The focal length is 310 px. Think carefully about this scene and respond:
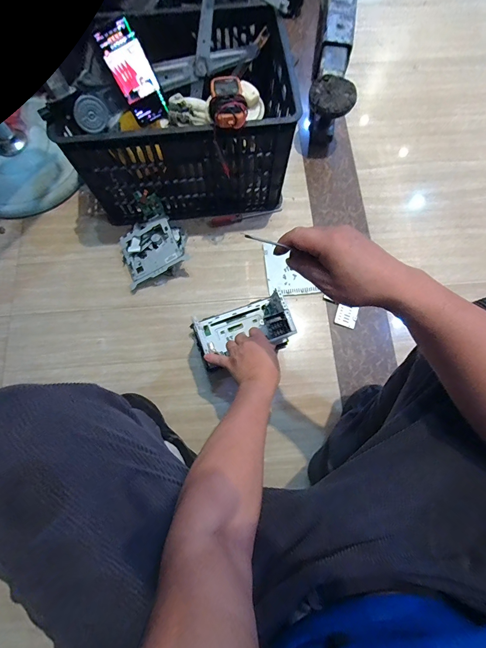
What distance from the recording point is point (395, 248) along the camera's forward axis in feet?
2.788

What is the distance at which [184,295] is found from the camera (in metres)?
0.813

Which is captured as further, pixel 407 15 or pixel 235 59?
pixel 407 15

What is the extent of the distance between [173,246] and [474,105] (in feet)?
3.549

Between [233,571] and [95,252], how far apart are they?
0.822 meters

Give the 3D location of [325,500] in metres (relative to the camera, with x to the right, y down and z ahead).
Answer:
(0.100, 0.212, 0.373)

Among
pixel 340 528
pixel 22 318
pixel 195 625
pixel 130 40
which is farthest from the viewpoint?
pixel 22 318

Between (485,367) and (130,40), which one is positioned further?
(130,40)

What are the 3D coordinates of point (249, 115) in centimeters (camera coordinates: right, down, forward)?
(1.4, -43.5, 64.7)

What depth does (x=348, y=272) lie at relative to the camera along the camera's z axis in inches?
11.95

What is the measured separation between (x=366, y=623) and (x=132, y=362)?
0.650m

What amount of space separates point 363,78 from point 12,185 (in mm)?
1157

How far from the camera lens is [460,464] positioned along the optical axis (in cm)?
33.8

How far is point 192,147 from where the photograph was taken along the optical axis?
647mm

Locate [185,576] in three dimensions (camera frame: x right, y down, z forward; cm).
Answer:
(-4.4, 19.4, 23.8)

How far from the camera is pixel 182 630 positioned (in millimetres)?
195

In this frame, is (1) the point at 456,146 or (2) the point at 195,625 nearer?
(2) the point at 195,625

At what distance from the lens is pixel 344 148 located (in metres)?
0.938

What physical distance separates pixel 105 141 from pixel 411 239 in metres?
0.791

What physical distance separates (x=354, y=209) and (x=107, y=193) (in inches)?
26.00

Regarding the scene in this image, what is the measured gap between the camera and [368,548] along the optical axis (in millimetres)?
321

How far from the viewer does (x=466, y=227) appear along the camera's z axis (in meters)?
0.883

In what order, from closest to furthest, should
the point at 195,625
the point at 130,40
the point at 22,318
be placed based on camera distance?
the point at 195,625 < the point at 130,40 < the point at 22,318
